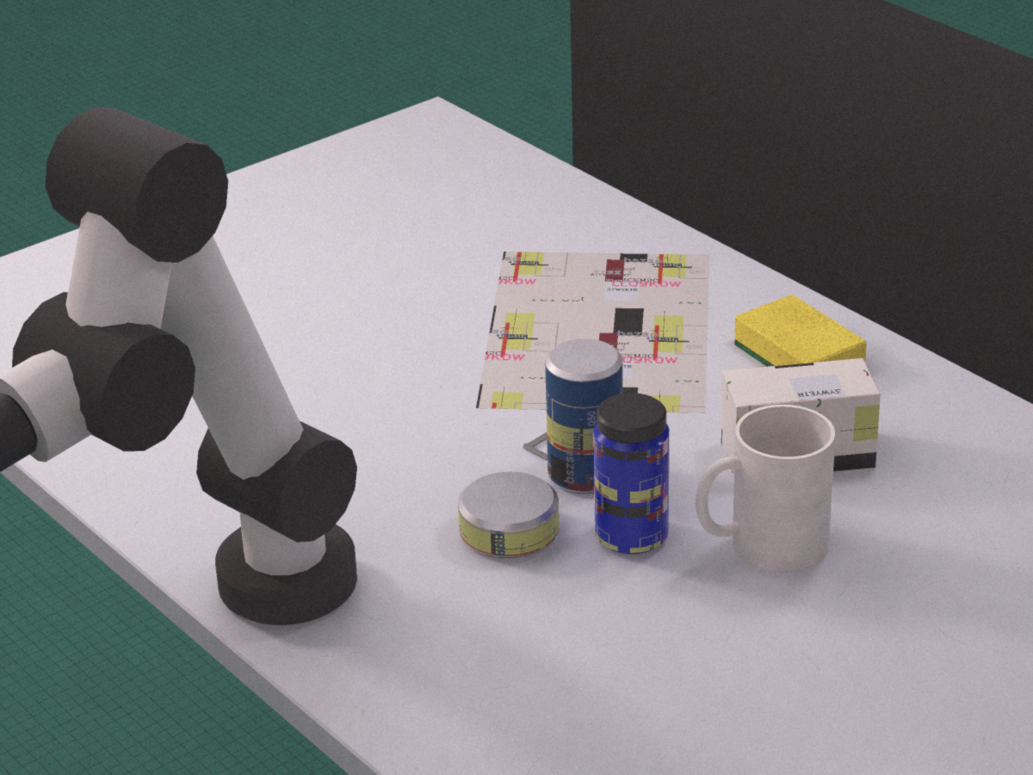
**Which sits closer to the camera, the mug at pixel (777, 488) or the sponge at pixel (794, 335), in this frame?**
mug

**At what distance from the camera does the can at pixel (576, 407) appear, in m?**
1.99

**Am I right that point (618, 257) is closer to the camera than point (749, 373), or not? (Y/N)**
N

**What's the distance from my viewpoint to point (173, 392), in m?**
1.64

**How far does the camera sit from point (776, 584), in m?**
1.93

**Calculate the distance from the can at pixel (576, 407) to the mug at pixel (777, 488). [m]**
0.20

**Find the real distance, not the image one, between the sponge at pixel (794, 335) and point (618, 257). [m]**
0.27

